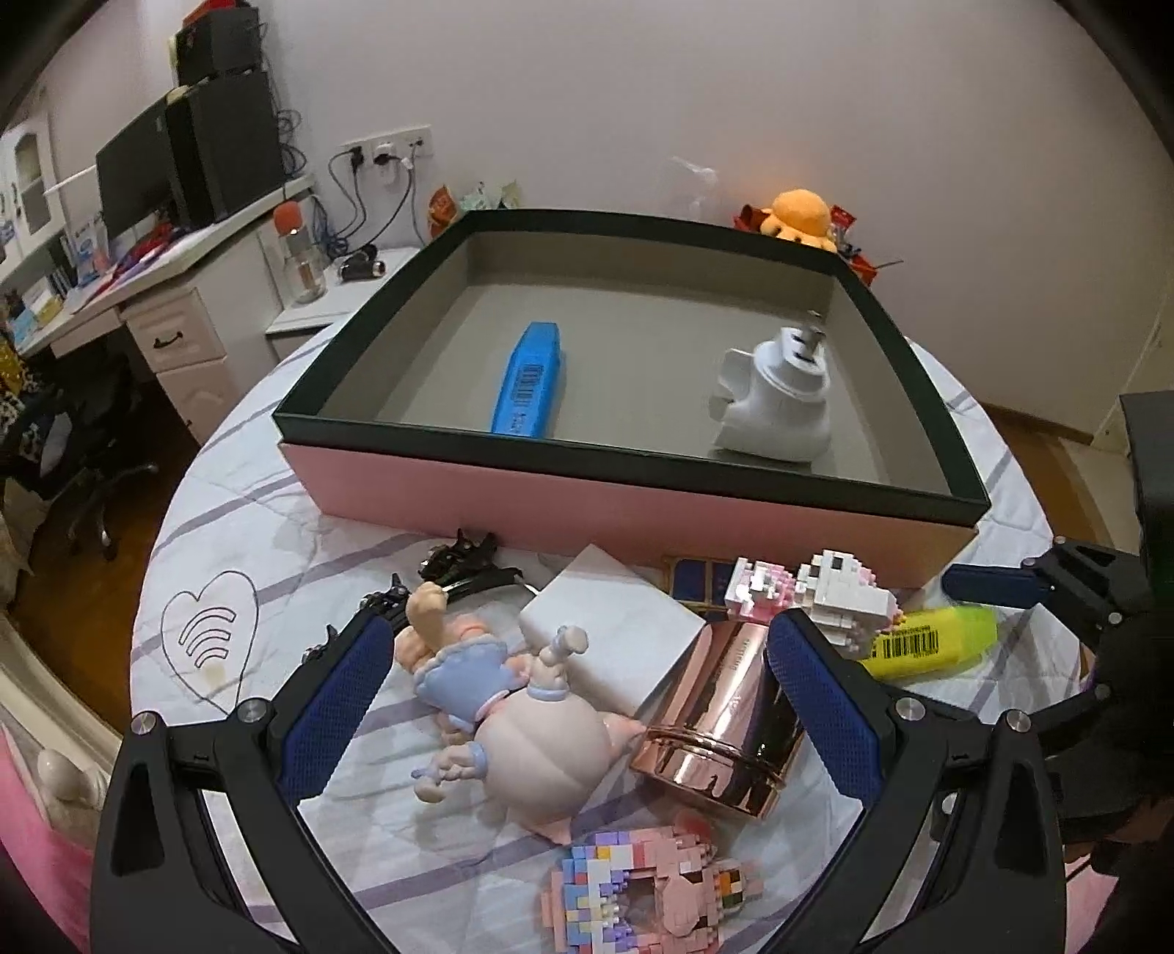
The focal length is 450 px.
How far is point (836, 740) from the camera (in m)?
0.066
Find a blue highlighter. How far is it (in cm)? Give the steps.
Position in the image: (530, 380)
Opposite edges: (504, 372), (558, 388)
Size in pixels = √((558 − 504)² + (388 − 372)²) = 56 px
Real size ≈ 2.8 cm
Distance from the camera = focal length × real size / size in pixels = 450 × 2.8 / 56 = 22.5 cm
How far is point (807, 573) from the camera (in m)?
0.119
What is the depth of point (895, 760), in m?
0.051
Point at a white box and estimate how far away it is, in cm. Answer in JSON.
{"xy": [610, 635], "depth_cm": 13.7}
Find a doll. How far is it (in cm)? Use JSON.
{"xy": [507, 704], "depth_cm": 11.4}
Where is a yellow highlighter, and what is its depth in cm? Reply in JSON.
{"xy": [929, 642], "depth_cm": 13.0}
